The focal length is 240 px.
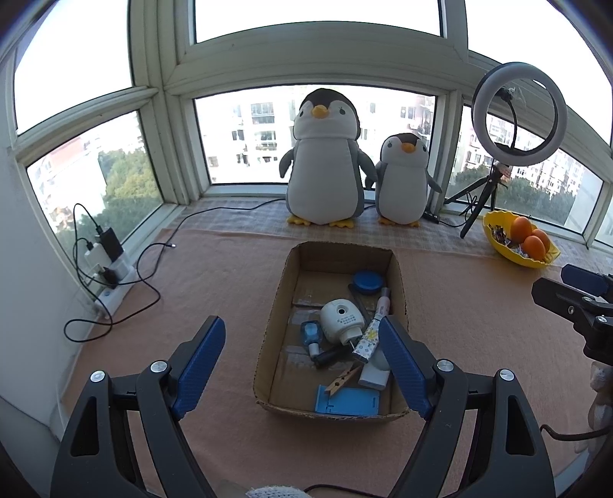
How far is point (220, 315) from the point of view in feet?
1.181

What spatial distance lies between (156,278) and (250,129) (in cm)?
44.6

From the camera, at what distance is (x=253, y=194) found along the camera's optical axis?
0.646 meters

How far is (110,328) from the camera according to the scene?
0.322 m

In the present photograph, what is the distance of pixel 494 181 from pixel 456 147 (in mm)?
133

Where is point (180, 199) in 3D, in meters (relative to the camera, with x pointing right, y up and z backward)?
(-0.373, 0.170, -0.639)

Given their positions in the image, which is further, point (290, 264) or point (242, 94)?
point (242, 94)

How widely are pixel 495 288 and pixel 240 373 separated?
1.629 ft

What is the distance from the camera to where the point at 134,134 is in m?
0.444

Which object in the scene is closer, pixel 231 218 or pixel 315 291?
pixel 315 291

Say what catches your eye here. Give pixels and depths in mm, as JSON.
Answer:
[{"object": "white sharpener", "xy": [339, 316], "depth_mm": 290}, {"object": "peach cloth", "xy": [215, 276], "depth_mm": 426}, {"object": "cardboard box", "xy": [276, 307], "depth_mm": 304}]

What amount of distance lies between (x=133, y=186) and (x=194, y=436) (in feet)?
1.929

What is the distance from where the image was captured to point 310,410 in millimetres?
242

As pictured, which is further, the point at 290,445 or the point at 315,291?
the point at 315,291

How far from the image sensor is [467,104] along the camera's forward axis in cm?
37.4

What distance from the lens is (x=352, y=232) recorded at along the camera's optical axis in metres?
0.512

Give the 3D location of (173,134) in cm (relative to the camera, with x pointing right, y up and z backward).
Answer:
(-35.6, 33.6, -52.1)

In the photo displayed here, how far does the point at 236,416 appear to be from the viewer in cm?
23.9
